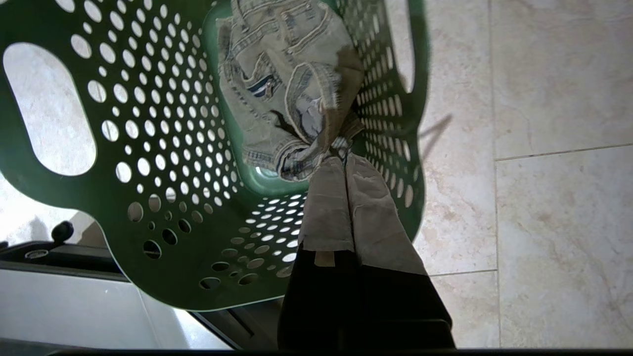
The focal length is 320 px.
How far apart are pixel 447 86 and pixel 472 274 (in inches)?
13.53

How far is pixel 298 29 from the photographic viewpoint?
47.3cm

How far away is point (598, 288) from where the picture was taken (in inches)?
22.53

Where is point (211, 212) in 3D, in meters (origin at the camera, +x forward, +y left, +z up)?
(0.451, 0.150, -0.047)

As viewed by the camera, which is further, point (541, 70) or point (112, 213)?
point (541, 70)

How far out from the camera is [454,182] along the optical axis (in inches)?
22.18

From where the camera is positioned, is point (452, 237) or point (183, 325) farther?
point (452, 237)

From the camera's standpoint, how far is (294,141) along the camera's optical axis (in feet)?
1.65

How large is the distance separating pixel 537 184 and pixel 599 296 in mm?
243

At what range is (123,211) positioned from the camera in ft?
1.06

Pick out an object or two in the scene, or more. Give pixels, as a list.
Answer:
- clothes [292,93]
- basket [163,163]

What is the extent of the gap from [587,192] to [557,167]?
6.9 cm

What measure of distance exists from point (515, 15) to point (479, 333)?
572 millimetres

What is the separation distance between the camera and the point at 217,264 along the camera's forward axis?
0.37 meters

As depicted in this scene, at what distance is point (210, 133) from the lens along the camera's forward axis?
50.6 cm

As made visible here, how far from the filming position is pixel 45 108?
0.59 metres

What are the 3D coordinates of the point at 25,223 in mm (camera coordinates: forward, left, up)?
(620, 573, -87)
